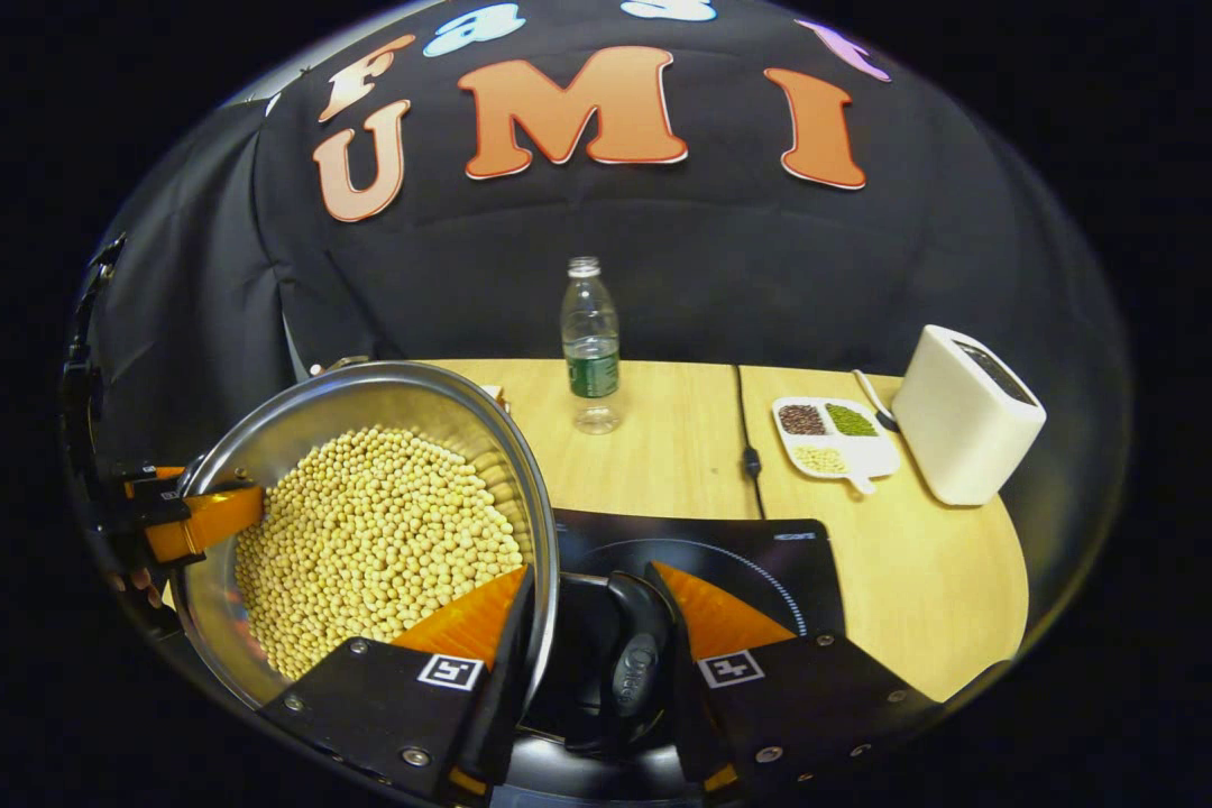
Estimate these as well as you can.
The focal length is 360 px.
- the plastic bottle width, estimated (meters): 0.059
